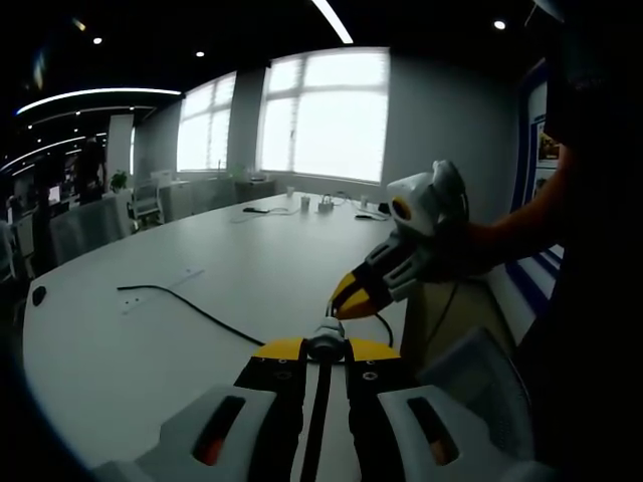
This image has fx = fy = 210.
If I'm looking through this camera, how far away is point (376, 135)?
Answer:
2212 mm
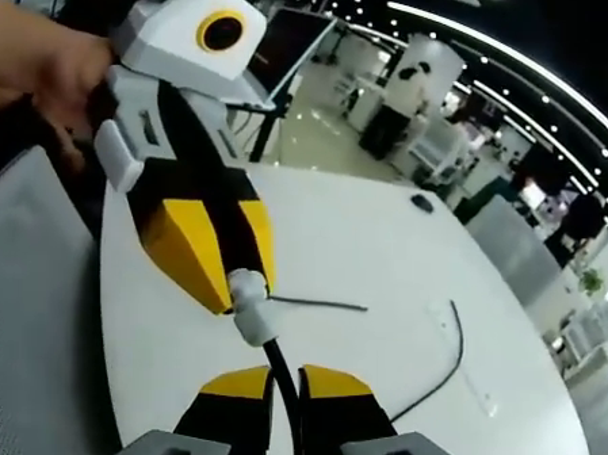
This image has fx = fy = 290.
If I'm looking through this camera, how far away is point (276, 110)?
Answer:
716 mm
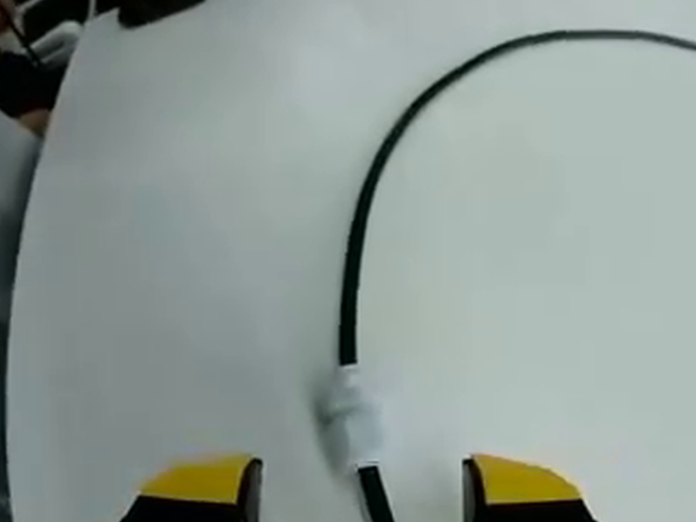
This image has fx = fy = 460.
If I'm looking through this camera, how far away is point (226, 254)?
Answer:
198 mm
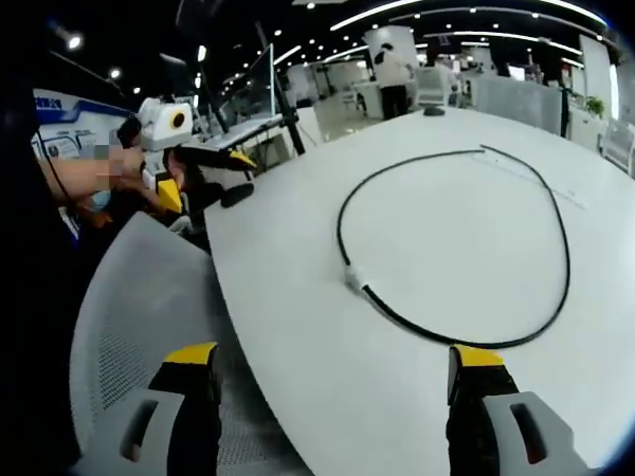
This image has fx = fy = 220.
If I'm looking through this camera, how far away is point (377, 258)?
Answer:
275 mm
